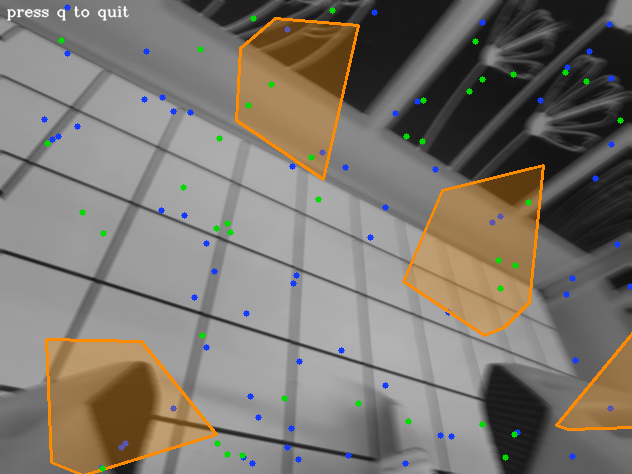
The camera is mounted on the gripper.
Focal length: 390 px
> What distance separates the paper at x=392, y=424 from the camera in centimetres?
41.9 centimeters.
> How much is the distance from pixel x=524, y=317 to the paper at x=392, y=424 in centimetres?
45.9 centimeters.
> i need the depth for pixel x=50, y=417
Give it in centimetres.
6.7 centimeters.
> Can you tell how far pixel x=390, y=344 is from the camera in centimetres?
49.7 centimeters.
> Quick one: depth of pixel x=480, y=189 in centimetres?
69.5 centimeters.
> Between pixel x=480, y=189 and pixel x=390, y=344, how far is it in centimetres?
35.8 centimeters.
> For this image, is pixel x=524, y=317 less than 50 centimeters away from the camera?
No.
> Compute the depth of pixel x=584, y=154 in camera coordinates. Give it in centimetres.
64.3 centimeters.
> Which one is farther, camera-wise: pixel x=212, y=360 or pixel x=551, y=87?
Pixel x=551, y=87.
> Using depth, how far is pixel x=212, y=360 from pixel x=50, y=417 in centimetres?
30.4 centimeters.
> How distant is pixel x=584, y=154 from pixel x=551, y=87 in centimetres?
15.6 centimeters.
